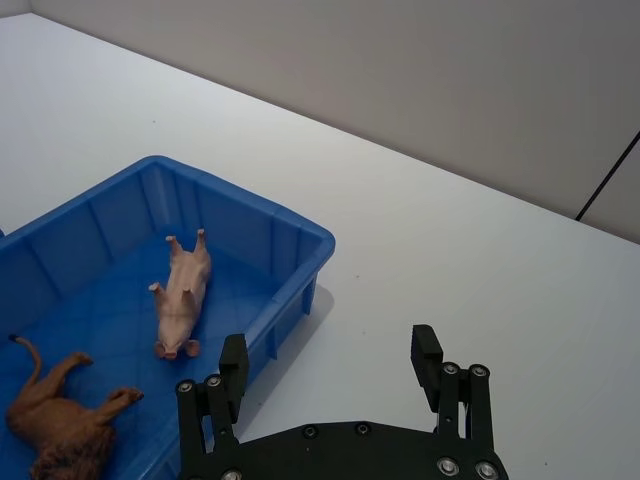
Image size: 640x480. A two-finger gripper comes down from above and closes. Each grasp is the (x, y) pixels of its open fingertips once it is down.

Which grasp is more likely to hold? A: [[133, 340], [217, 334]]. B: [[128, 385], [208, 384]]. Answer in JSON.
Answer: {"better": "A", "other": "slips"}

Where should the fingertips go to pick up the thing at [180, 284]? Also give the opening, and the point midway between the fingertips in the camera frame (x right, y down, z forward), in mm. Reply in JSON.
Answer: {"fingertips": [[146, 301], [217, 303]], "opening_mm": 50, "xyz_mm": [-97, 45, 284]}

